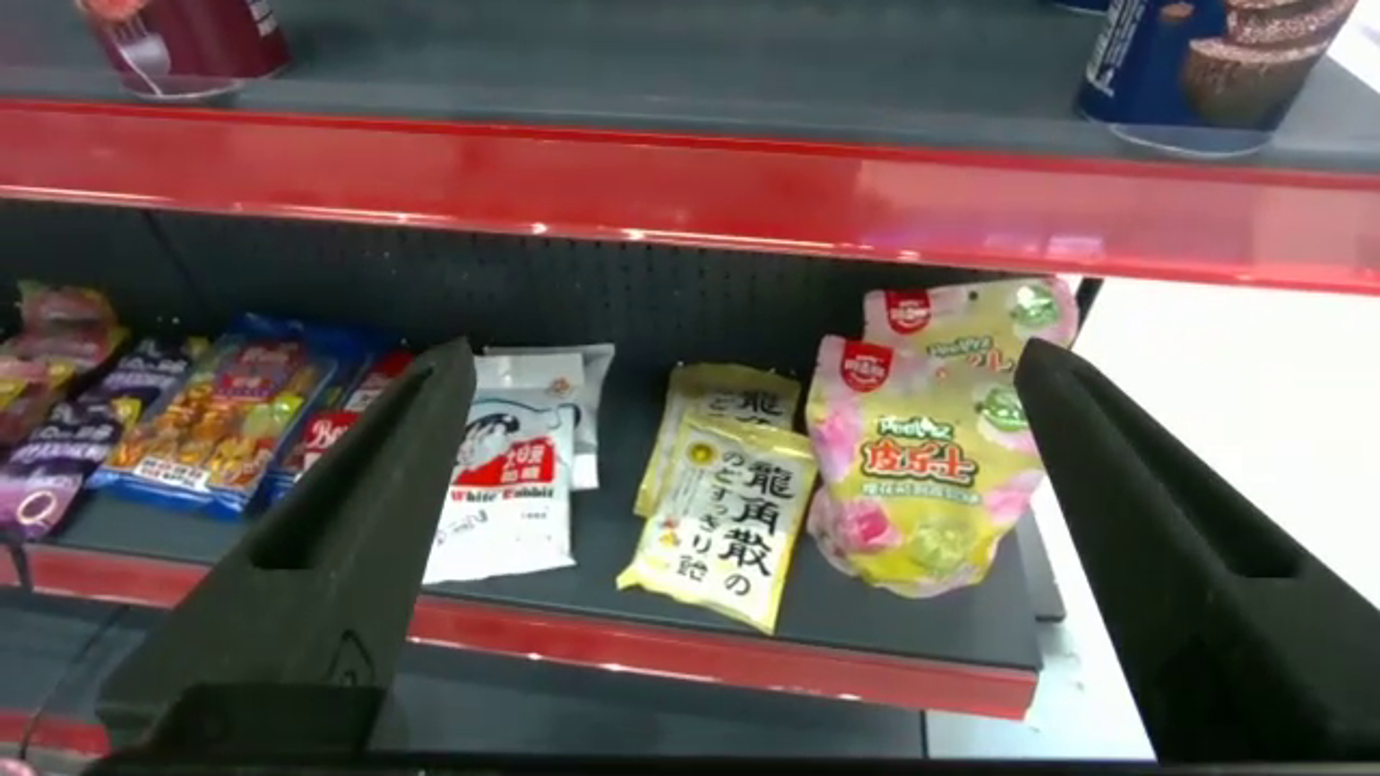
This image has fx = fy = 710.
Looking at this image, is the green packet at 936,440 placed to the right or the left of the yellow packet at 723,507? Right
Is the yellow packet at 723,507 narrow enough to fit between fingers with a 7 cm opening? No
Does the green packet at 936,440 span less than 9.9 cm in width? No
